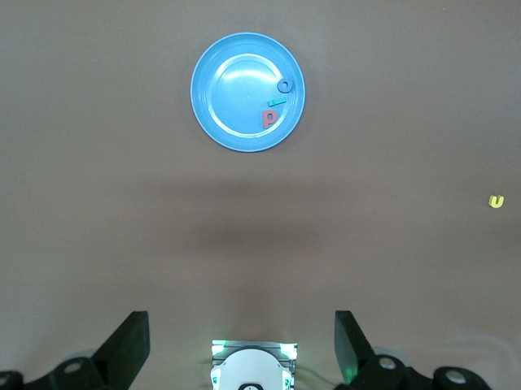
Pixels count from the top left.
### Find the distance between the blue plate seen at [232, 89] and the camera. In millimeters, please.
559 mm

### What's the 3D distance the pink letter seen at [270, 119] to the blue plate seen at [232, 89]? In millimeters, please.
86 mm

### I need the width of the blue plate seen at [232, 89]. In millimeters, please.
200 mm

